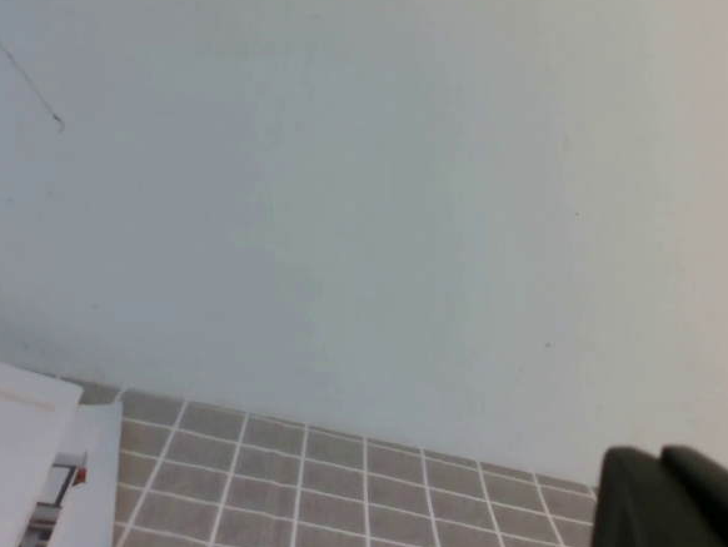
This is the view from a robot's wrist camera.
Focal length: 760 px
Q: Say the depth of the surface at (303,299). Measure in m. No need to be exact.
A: That's 0.57 m.
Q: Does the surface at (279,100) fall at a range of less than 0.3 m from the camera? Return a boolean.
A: false
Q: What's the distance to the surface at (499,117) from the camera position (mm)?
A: Approximately 532 mm.
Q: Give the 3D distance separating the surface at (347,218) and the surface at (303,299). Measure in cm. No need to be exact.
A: They're about 7 cm apart.
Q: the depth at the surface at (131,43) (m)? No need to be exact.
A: Approximately 0.51 m.
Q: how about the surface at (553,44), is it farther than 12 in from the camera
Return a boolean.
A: true
